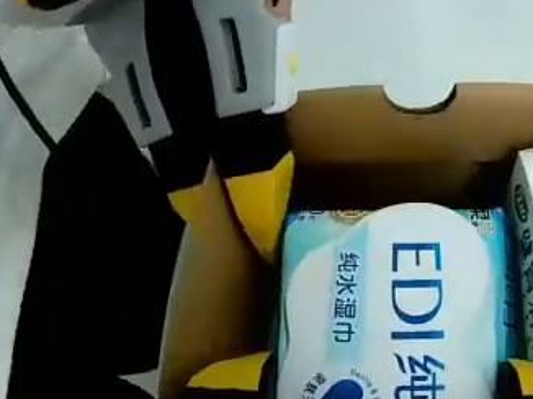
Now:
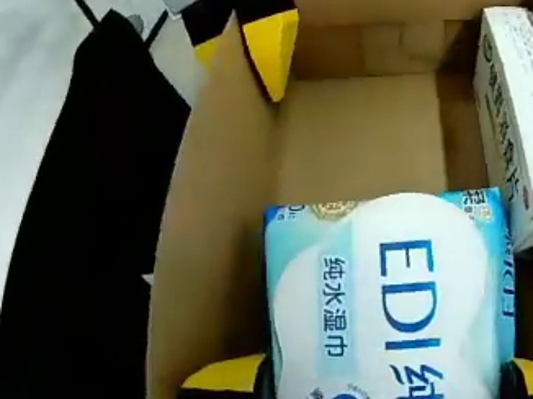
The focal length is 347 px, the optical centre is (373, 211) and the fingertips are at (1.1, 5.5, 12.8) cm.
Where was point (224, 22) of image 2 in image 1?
[203, 169]
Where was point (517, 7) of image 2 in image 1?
out of view
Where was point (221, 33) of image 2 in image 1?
[199, 183]
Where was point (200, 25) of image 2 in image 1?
[172, 167]
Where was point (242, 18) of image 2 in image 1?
[224, 171]
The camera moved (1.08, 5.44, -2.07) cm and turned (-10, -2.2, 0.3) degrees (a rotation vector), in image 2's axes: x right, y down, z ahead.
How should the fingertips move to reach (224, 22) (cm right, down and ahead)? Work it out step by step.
In image 1: (203, 169)
Lens distortion: too large to triangulate
Depth by eye ≈ 13.8 cm
Right of the camera ≈ -7.2 cm
Down from the camera ≈ -9.2 cm
From the fingertips = (right, down, depth) - fingertips = (-7.2, -9.2, 13.8) - (1.1, 5.5, 12.8) = (-8.3, -14.7, 1.0) cm
Between the fingers? no
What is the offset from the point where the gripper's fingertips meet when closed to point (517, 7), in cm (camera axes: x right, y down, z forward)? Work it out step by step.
In image 1: out of view, so can't triangulate
Depth by eye ≈ 15.1 cm
Right of the camera ≈ 7.7 cm
Down from the camera ≈ -11.0 cm
From the fingertips = (right, down, depth) - fingertips = (7.7, -11.0, 15.1) - (1.1, 5.5, 12.8) = (6.6, -16.5, 2.3) cm
Between the fingers? no
